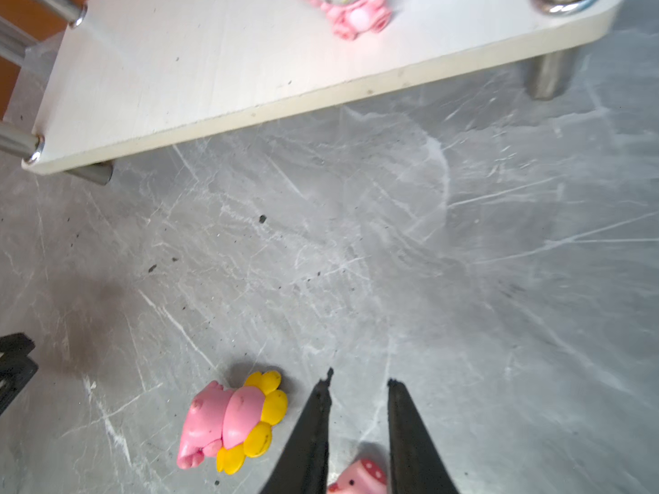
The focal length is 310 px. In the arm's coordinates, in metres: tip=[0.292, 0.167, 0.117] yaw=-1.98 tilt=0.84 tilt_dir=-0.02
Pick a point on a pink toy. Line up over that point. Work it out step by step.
Pink toy: at (357, 482)
Spot straight below the gripper: (421, 359)
Error right in the picture ~ -0.035 m
Error up in the picture ~ -0.059 m
Picture right, in the arm's axes = (cos(yaw), sin(yaw)) = (cos(-1.98), sin(-1.98)) = (-0.398, -0.917)
Picture up, in the arm's axes = (-sin(yaw), cos(yaw)) = (0.917, -0.398)
Move = error right * picture right + error up * picture up = -0.035 * (-0.398, -0.917) + (-0.059) * (0.917, -0.398) = (-0.040, 0.056) m
Goal = tip + move = (0.292, 0.167) + (-0.040, 0.056) = (0.252, 0.223) m
Length of the move = sqrt((-0.040)**2 + 0.056**2) = 0.069 m
Lined up to begin with (within 0.02 m)? 0.069 >= 0.02, so no
